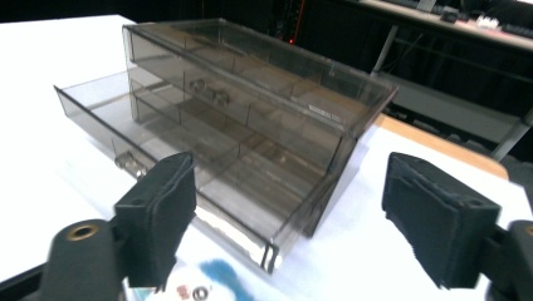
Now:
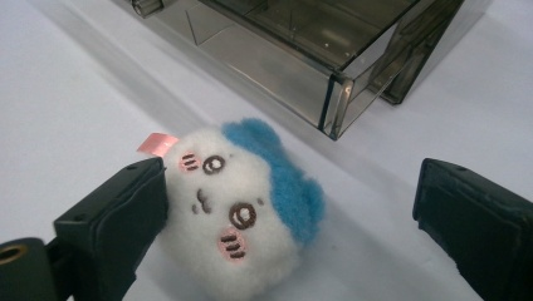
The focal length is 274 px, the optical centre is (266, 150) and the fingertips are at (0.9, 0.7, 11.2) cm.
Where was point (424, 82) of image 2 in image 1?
[326, 219]
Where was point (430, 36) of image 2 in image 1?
[322, 201]
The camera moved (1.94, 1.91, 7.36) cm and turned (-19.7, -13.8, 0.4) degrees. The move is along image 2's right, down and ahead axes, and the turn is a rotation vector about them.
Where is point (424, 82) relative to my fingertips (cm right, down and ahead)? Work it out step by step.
Match in image 1: (326, 219)
Lens distortion: small
Without the rotation = (326, 219) rotated by (19.7, 13.8, -0.4) degrees = (399, 124)
Parallax in y = 124 - 82 = 42 px
Pixels from centre = 124 - 150 = -26 px
Depth = (focal length * move down - pixels from centre * move ahead) / parallax = (274 * 1.91 - (-26) * 7.36) / 42 = (523.34 - (-191.36)) / 42 = 714.7 / 42 = 17.0 cm
Right of the camera = (x - centre x) * depth / focal length = (424 - 266) * 17.0 / 274 = 9.8 cm
Down from the camera = (y - centre y) * depth / focal length = (82 - 150) * 17.0 / 274 = -4.2 cm
Offset = (right, down, depth) - fingertips = (9.8, -4.2, 17.0) - (0.9, 0.7, 11.2) = (8.9, -4.9, 5.8) cm
Would the fingertips close on that exact spot? no
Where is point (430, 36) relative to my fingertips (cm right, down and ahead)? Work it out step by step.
Match in image 1: (322, 201)
Lens distortion: small
Without the rotation = (322, 201) rotated by (19.7, 13.8, -0.4) degrees = (396, 105)
Parallax in y = 105 - 36 = 69 px
Pixels from centre = 105 - 150 = -45 px
Depth = (focal length * move down - pixels from centre * move ahead) / parallax = (274 * 1.91 - (-45) * 7.36) / 69 = (523.34 - (-331.2)) / 69 = 854.54 / 69 = 12.4 cm
Right of the camera = (x - centre x) * depth / focal length = (430 - 266) * 12.4 / 274 = 7.4 cm
Down from the camera = (y - centre y) * depth / focal length = (36 - 150) * 12.4 / 274 = -5.2 cm
Offset = (right, down, depth) - fingertips = (7.4, -5.2, 12.4) - (0.9, 0.7, 11.2) = (6.5, -5.9, 1.2) cm
Would the fingertips close on that exact spot? no
